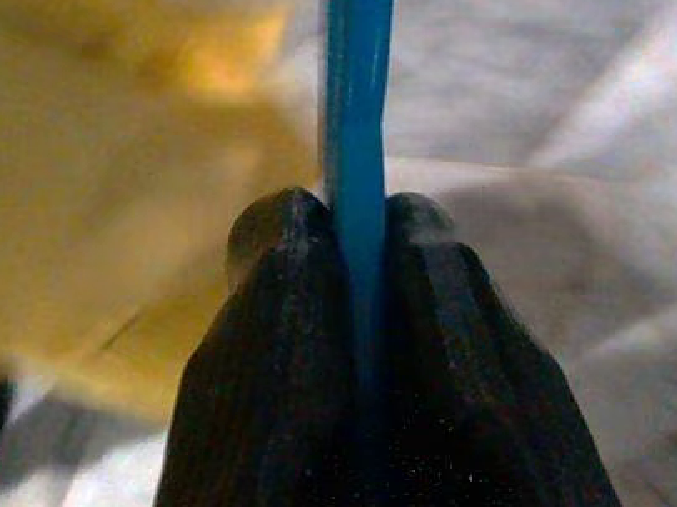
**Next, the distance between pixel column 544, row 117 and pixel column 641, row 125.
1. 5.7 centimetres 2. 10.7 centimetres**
2. 10.7 centimetres

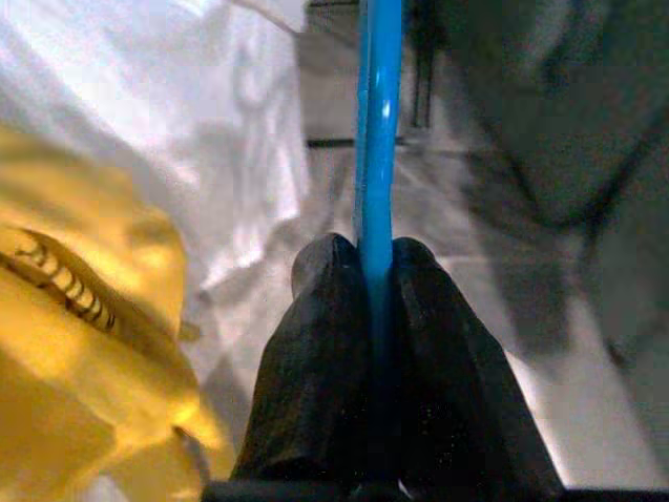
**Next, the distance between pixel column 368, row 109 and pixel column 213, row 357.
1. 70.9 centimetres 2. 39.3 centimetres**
1. 70.9 centimetres

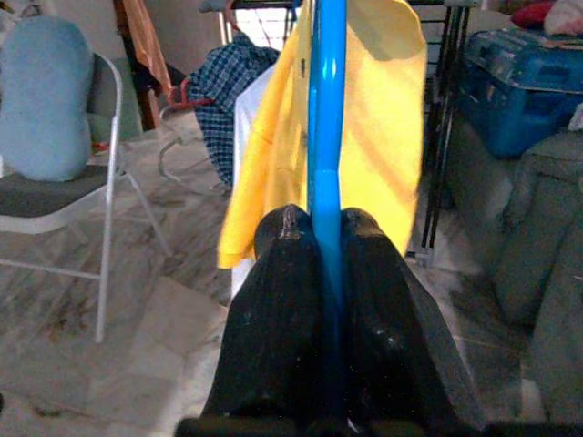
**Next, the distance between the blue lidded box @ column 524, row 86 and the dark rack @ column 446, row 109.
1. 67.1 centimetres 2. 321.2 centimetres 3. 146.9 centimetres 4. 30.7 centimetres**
4. 30.7 centimetres

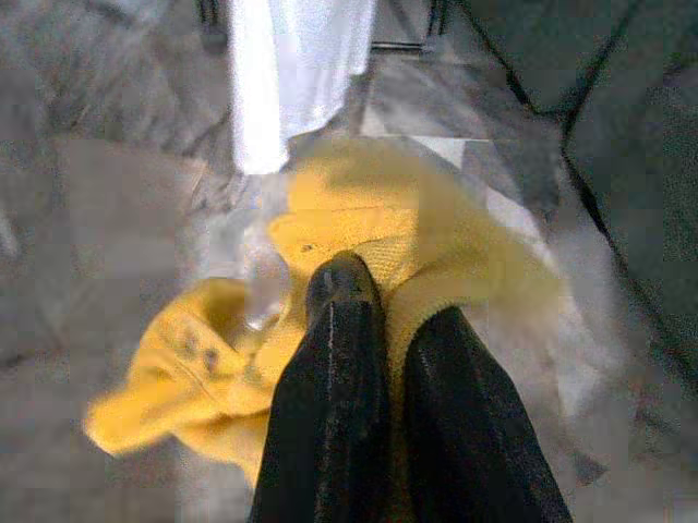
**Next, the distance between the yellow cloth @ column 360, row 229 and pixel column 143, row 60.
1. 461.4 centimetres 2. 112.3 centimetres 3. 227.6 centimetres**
2. 112.3 centimetres

